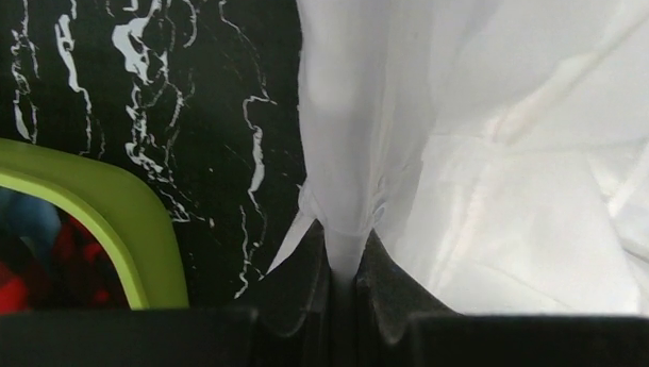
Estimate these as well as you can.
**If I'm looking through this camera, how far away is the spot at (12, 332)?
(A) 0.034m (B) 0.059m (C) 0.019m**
(A) 0.034m

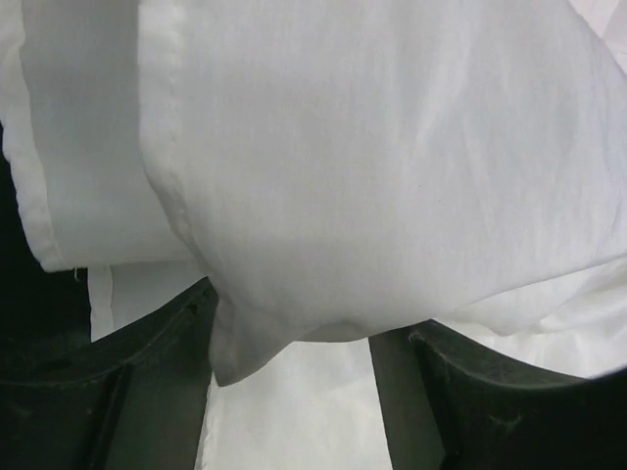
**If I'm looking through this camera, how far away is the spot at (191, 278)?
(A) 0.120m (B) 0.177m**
(B) 0.177m

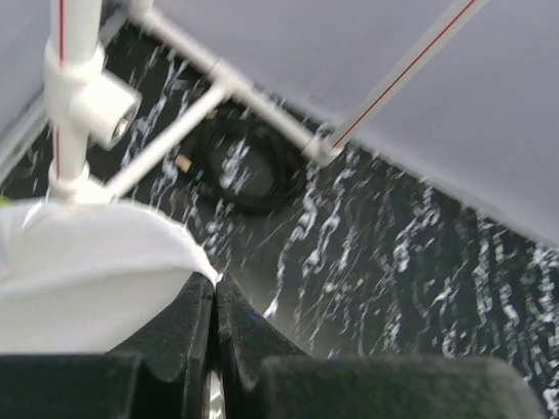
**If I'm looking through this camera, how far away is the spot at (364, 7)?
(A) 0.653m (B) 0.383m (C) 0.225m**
(A) 0.653m

